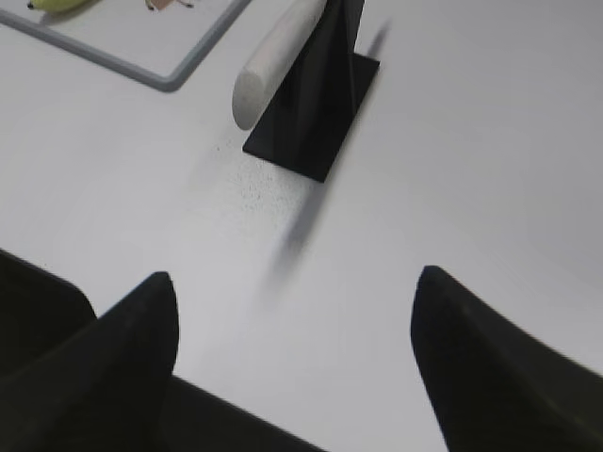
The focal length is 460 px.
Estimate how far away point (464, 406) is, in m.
0.09
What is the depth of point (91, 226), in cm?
36.4
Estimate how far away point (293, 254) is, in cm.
36.5
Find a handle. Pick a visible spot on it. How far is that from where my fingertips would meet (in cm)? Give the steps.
Where the fingertips would meet: at (298, 305), depth ≈ 12.1 cm
Handle: at (274, 66), depth ≈ 25.5 cm
Ahead = object depth - fingertip depth = 25.5 - 12.1 = 13.4 cm
Right of the fingertips ≈ -1.5 cm
Down from the fingertips ≈ -10.4 cm
Straight-line distance = √(ahead² + right² + down²) = √(13.4² + (-1.5)² + (-10.4)²) = 17.0 cm
